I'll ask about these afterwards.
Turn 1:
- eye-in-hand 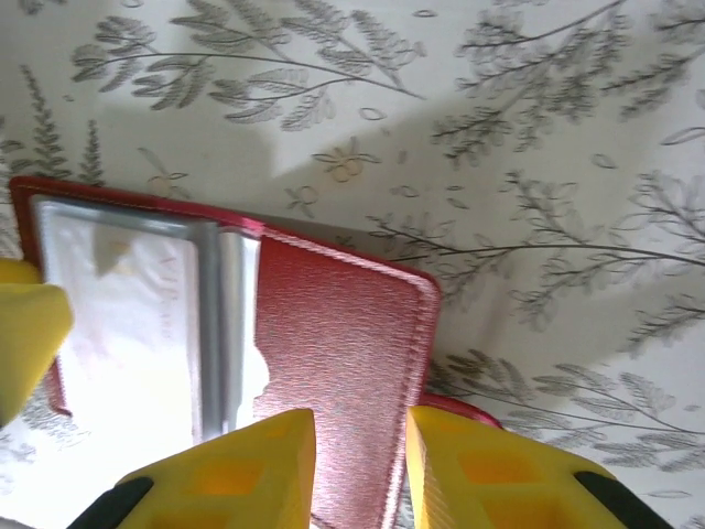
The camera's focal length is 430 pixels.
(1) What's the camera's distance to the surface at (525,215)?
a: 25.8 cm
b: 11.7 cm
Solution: b
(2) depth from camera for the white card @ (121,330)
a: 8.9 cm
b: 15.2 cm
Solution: b
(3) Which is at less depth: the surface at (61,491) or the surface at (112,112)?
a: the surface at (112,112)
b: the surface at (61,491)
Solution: a
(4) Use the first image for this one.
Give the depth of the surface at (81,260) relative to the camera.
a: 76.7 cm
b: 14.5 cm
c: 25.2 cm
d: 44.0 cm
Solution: b
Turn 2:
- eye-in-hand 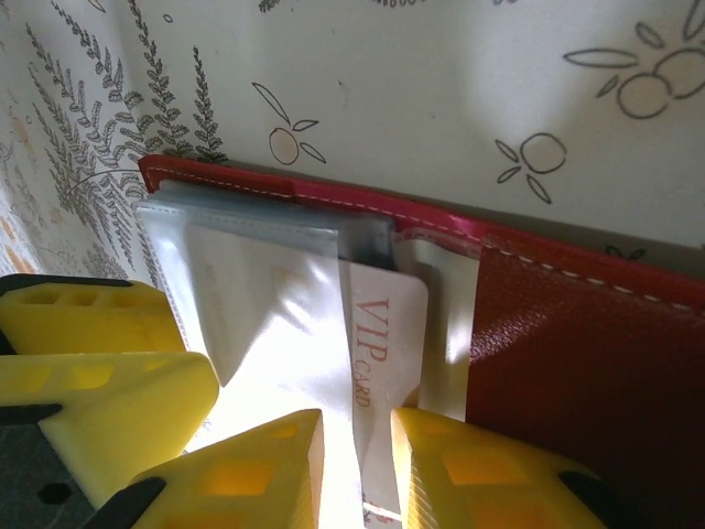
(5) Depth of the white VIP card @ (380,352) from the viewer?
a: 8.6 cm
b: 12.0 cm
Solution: a
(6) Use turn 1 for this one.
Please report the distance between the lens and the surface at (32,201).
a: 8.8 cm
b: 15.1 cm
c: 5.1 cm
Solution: b
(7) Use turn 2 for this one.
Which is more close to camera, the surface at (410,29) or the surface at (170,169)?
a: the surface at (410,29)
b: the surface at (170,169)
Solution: a
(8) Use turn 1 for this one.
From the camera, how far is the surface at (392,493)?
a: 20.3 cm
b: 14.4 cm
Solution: b
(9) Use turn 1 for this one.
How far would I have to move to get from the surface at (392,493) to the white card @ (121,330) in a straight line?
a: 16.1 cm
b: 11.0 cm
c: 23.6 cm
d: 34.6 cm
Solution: b
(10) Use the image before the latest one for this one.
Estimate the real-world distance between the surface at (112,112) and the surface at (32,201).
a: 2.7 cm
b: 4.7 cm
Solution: b
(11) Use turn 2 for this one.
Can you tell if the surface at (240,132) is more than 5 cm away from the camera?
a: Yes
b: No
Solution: a
